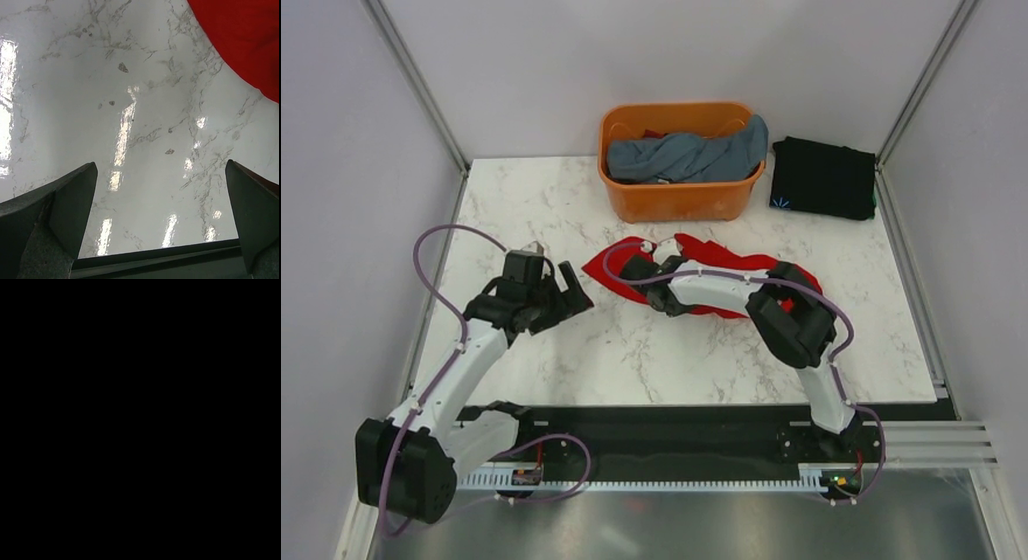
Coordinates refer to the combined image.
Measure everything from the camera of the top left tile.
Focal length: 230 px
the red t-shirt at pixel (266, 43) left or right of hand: right
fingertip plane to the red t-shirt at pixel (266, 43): 16.1 centimeters
